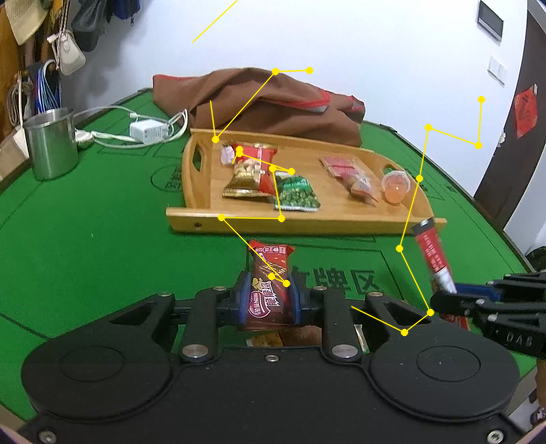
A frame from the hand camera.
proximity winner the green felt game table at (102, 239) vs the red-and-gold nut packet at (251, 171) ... The green felt game table
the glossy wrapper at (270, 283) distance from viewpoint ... 14.4 cm
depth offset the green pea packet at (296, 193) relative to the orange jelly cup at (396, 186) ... -6.7 cm
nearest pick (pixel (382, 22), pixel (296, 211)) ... Pixel (296, 211)
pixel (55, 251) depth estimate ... 18.5 cm
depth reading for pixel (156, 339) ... 6.7 cm
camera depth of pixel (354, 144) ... 50.0 cm
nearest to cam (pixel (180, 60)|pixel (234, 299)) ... Pixel (234, 299)
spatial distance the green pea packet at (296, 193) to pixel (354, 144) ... 28.4 cm
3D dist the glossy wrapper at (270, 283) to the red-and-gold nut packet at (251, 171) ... 17.4 cm
